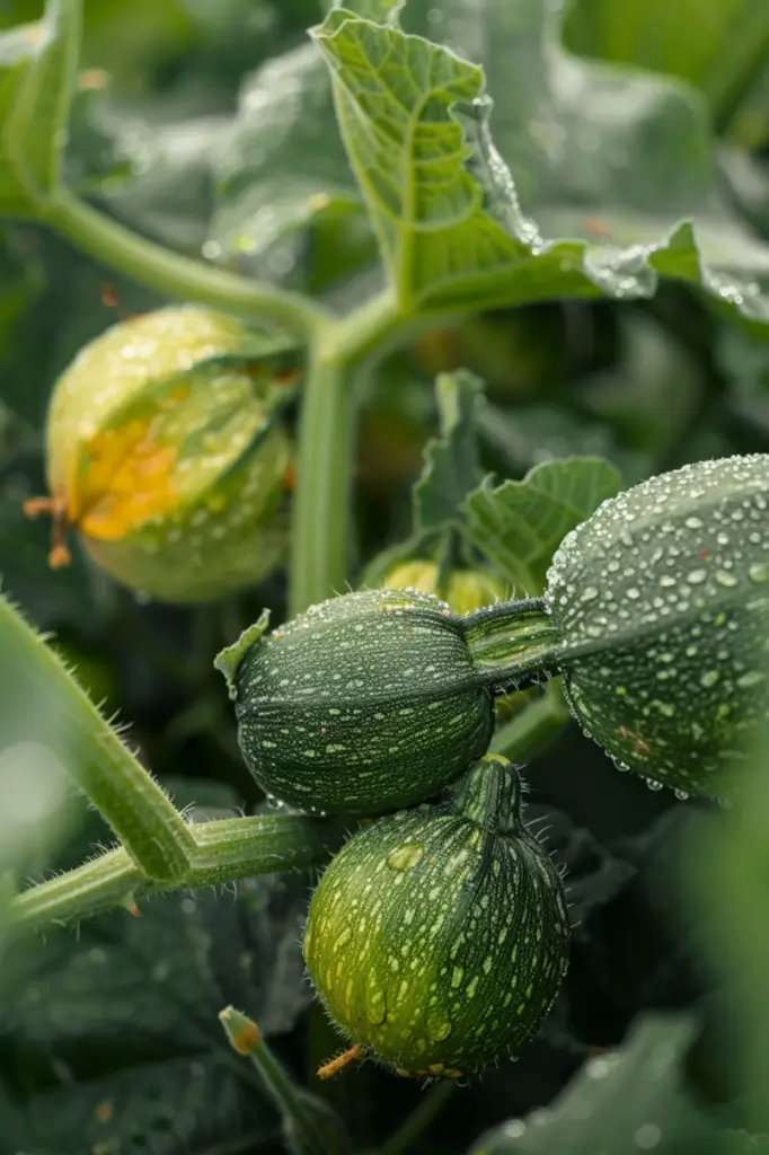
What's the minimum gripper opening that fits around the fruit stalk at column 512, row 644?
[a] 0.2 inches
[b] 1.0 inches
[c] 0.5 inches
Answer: b
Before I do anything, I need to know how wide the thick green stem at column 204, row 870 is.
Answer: 0.7 inches
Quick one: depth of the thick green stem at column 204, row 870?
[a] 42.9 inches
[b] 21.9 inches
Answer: b
